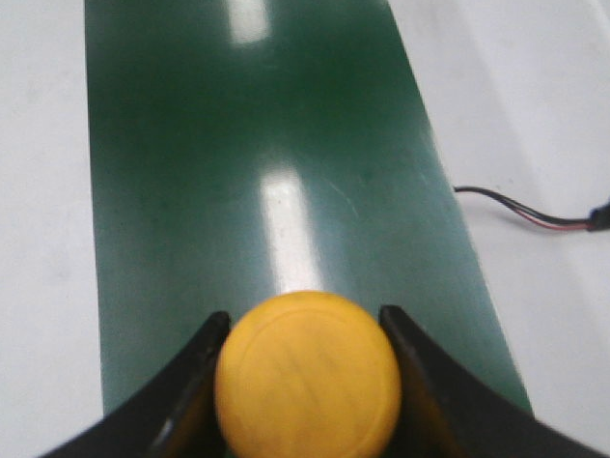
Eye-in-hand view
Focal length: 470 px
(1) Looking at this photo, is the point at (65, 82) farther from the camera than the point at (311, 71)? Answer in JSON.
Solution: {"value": true}
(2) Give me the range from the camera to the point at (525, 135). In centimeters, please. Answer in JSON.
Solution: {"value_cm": 28.5}
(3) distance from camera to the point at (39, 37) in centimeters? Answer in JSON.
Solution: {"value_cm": 32.0}
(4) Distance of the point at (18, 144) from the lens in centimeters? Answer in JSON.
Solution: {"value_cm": 29.2}
